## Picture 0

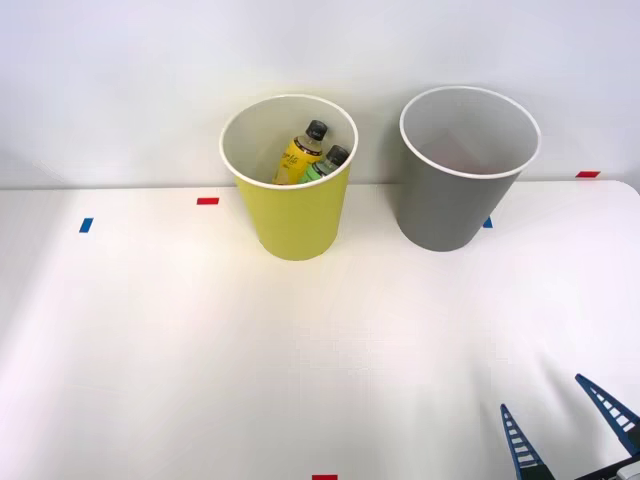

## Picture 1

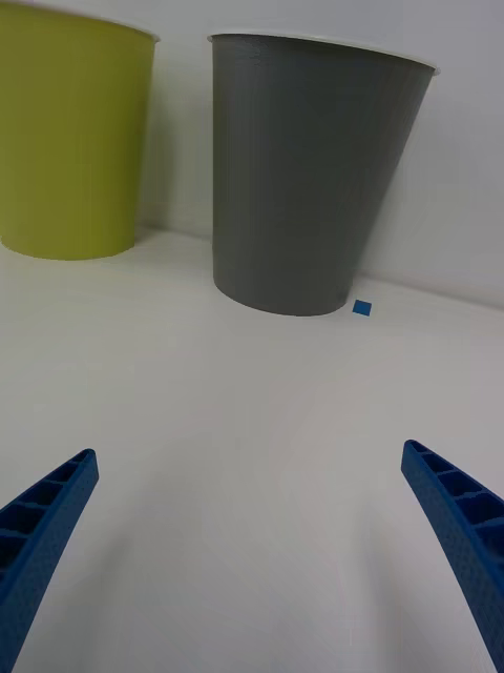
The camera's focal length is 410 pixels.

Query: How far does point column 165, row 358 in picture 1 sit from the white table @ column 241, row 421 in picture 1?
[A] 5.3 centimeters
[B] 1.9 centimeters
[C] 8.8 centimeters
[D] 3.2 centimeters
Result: [C]
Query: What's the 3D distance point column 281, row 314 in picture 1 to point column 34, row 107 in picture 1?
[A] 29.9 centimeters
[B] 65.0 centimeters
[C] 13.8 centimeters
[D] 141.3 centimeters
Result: [A]
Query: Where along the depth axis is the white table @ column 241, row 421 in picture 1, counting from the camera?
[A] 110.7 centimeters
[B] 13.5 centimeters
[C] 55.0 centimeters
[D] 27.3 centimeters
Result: [D]
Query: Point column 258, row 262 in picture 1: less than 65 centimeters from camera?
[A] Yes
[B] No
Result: [A]
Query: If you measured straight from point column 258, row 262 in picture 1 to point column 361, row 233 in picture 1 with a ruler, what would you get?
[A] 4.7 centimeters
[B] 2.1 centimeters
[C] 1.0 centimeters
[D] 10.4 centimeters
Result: [D]
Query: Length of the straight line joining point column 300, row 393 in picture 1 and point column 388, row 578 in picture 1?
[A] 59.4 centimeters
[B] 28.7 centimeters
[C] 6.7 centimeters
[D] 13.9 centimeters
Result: [D]
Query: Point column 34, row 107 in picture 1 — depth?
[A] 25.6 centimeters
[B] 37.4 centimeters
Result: [B]
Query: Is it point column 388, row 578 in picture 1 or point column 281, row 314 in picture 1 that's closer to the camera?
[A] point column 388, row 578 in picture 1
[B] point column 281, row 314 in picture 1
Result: [A]
